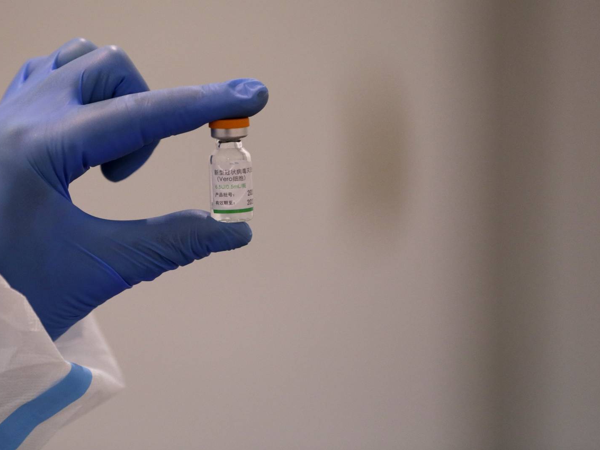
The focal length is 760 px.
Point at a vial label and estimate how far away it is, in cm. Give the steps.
Pixel: (231, 189)
Endpoints: (227, 216), (235, 164)
Size in pixels = sqrt((235 - 227)^2 + (216 - 164)^2) = 53 px
Physical size ≈ 1.9 cm
Distance from the camera = focal length * physical size / size in pixels = 760 * 1.9 / 53 = 27.2 cm
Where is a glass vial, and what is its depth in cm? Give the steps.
Pixel: (231, 172)
Endpoints: (229, 119), (232, 221)
Size in pixels = sqrt((232 - 229)^2 + (221 - 119)^2) = 102 px
Physical size ≈ 3.7 cm
Distance from the camera = focal length * physical size / size in pixels = 760 * 3.7 / 102 = 27.6 cm
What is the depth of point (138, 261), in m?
0.293
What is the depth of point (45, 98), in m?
0.296
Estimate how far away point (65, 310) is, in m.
0.296
